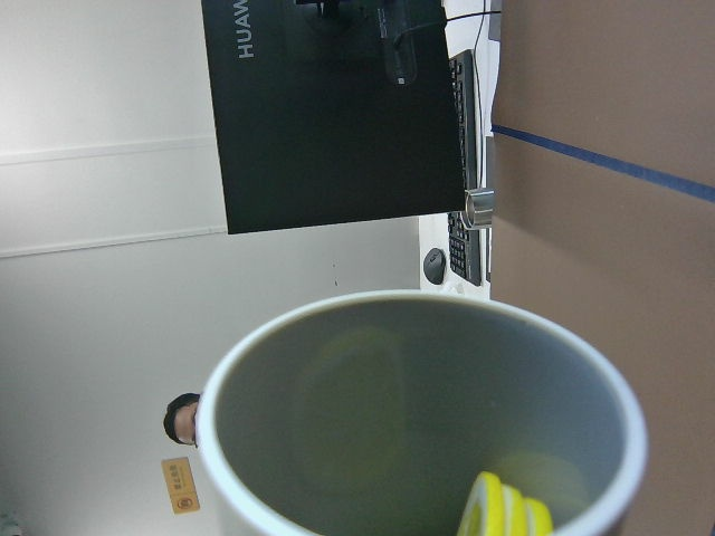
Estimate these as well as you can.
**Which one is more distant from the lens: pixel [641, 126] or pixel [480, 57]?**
pixel [480, 57]

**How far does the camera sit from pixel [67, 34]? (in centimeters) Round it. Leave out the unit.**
219

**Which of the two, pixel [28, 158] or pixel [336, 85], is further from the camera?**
pixel [28, 158]

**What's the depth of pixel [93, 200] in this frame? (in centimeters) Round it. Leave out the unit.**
243

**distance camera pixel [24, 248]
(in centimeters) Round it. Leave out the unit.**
244

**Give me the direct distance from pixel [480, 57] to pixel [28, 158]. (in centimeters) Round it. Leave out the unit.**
222

